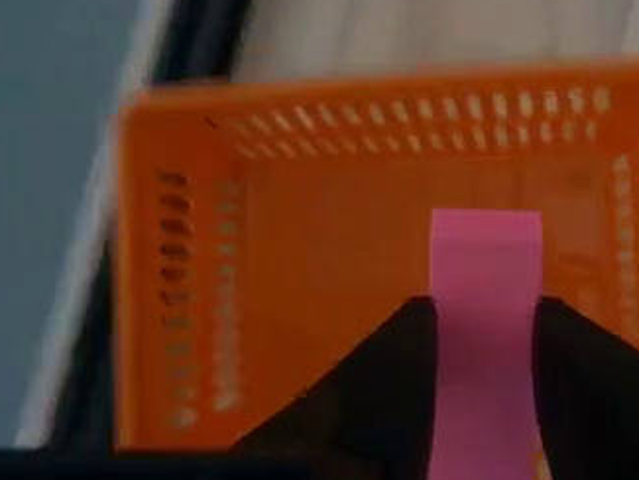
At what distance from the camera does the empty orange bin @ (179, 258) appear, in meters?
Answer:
Its depth is about 0.201 m.
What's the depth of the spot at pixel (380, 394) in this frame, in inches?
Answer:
Somewhere near 2.8 in.
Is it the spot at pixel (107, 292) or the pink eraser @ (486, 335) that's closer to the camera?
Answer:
Going with the pink eraser @ (486, 335).
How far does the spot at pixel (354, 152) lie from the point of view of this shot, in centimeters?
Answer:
Depth: 20.7 cm.
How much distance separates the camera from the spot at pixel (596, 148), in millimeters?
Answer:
189 mm, roughly.
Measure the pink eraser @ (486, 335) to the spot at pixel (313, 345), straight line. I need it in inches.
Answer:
About 5.0 in.
